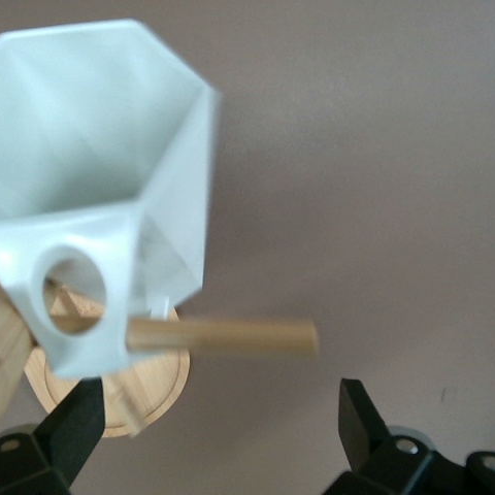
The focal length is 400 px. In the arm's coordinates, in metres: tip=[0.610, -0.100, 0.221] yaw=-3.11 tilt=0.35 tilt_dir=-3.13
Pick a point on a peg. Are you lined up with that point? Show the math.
Peg: at (224, 334)
Where the gripper would land: (153, 297)
Gap right in the image ≈ -0.011 m (measured parallel to the ground, though from here the point appears right of the landing spot)
Gap up in the image ≈ 0.043 m (measured parallel to the ground, though from here the point appears below the landing spot)
Image right, in the arm's axes = (cos(yaw), sin(yaw)) = (cos(-3.11), sin(-3.11)) = (-1.000, -0.032)
Image up, in the arm's axes = (-sin(yaw), cos(yaw)) = (0.032, -1.000)
Move = gap right × image right + gap up × image up = -0.011 × (-1.000, -0.032) + 0.043 × (0.032, -1.000) = (0.012, -0.043) m
Target = tip + move = (0.610, -0.100) + (0.012, -0.043) = (0.622, -0.143) m
Distance to move = √(0.012² + (-0.043)²) = 0.045 m
Lined up (within 0.02 m)? 0.045 ≥ 0.02, so no
